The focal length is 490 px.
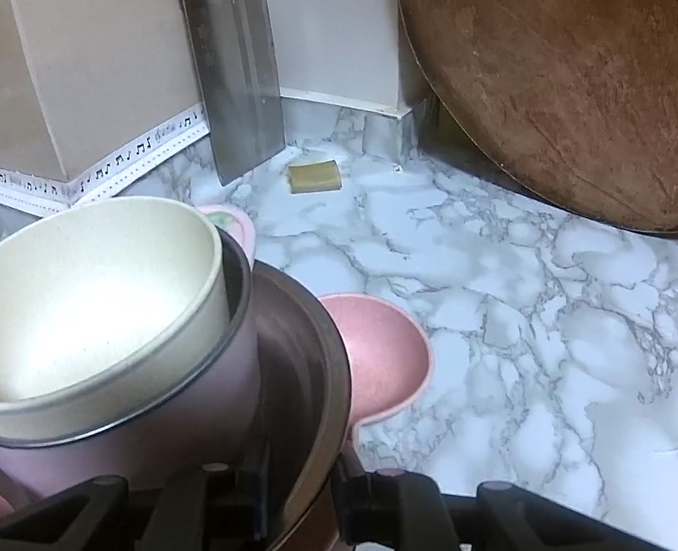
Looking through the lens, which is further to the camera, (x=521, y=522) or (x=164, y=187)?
(x=164, y=187)

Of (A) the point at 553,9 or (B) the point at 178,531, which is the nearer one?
(B) the point at 178,531

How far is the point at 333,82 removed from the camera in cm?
44.5

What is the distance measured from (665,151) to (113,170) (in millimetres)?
437

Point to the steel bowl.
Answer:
(312,374)

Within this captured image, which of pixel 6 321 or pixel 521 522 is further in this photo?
pixel 6 321

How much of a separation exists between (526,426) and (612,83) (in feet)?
0.868

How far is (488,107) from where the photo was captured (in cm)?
37.8

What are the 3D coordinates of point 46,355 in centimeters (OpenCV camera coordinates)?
(-11.2, 2.8, 16.3)

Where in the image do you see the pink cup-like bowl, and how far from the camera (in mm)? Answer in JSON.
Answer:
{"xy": [153, 433], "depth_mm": 113}

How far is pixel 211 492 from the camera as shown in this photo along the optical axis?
3.45 inches

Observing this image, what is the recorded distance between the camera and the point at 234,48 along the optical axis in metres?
0.395

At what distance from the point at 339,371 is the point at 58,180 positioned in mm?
284

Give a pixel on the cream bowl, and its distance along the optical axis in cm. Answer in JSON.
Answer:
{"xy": [73, 314], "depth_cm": 17.1}

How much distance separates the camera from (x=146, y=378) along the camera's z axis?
110mm

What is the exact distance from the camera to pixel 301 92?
465 millimetres

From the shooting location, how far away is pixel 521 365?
280mm

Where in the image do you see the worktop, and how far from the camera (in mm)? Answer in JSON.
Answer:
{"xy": [544, 347], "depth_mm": 291}

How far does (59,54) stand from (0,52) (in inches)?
1.80

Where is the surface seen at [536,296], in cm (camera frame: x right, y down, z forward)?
(13.8, 1.2, 32.6)

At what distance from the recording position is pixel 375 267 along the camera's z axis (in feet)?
1.145
